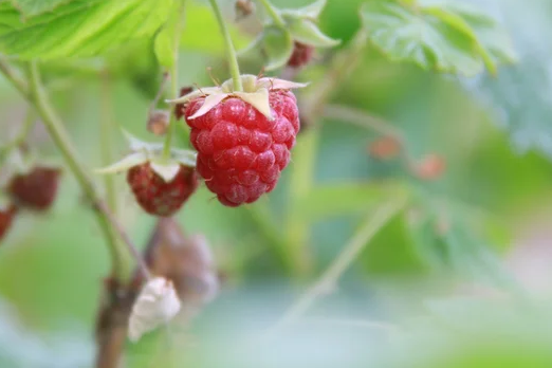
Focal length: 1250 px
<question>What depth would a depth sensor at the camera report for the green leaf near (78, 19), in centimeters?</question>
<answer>23.7 centimetres.</answer>
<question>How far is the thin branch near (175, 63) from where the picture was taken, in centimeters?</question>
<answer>24.0 centimetres.</answer>
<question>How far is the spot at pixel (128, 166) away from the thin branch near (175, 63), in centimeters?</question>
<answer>2.3 centimetres.</answer>
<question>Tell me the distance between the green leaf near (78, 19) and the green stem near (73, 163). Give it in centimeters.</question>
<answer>4.6 centimetres.</answer>
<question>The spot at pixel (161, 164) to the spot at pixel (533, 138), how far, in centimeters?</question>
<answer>13.8 centimetres.</answer>
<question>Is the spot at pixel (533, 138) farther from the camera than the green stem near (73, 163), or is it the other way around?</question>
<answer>The spot at pixel (533, 138).</answer>
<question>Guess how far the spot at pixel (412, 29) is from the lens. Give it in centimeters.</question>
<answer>27.6 centimetres.</answer>
